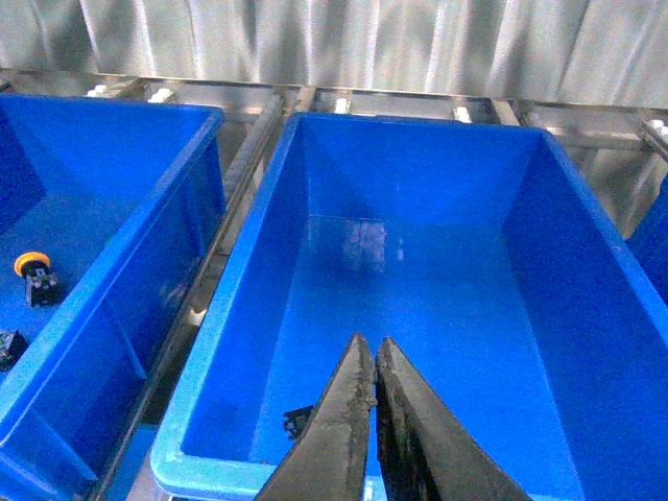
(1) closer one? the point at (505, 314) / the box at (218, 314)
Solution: box at (218, 314)
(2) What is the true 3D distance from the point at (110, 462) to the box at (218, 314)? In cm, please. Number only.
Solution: 19
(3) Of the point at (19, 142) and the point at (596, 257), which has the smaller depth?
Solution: point at (596, 257)
